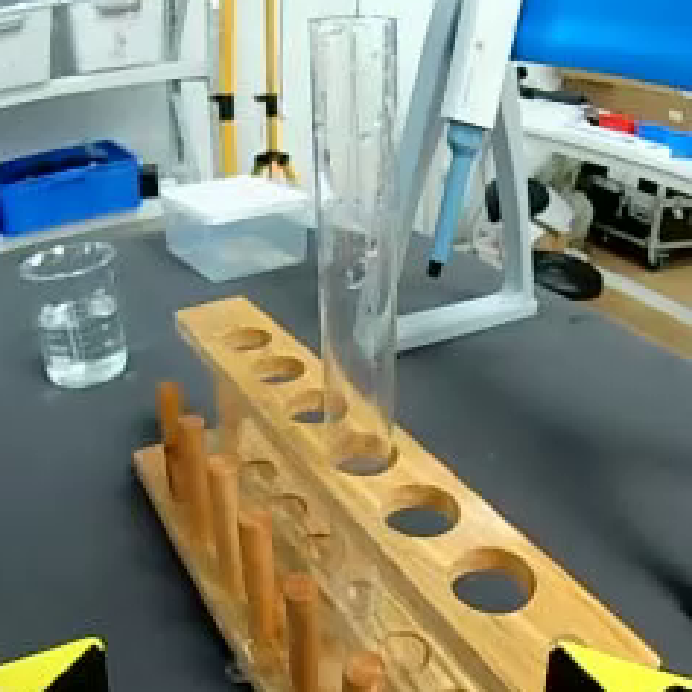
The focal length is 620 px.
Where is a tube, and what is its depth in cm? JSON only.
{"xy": [354, 45], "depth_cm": 11.4}
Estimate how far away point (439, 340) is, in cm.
43.6
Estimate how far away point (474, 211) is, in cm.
285.2
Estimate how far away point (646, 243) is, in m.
2.793
